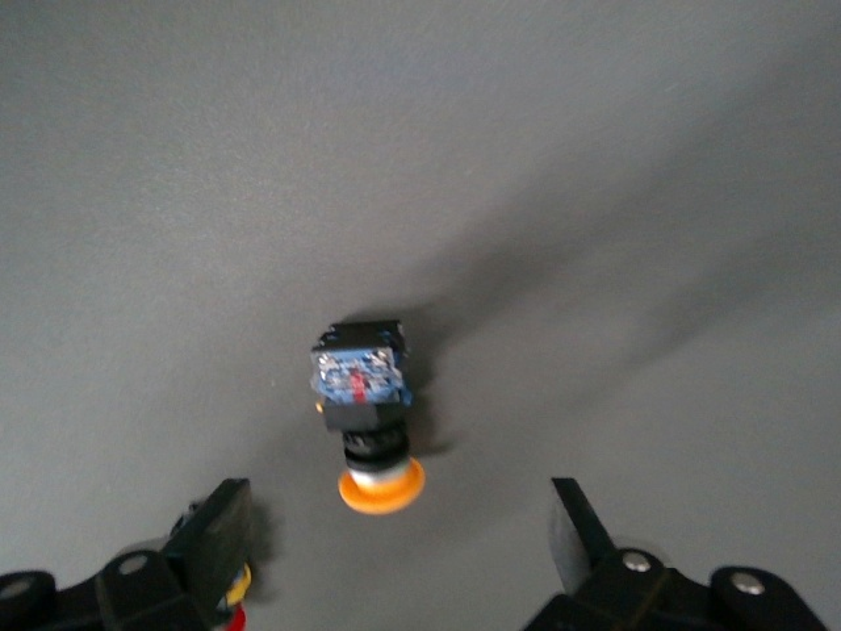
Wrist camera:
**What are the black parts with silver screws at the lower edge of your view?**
Gripper fingers

**How much more must the gripper move forward for its fingers to be level with the orange-yellow cap at (x=381, y=493), in cm? No need to be exact.**
6 cm.

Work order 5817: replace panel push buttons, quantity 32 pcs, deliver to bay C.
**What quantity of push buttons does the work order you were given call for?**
32 pcs

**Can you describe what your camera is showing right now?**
A black device with a round orange end and a blue-wrapped section lies on a plain grey surface, with black gripper fingers at the lower left and lower right and a partly hidden yellow and red item by the left one.

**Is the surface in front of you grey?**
Yes, it's grey.

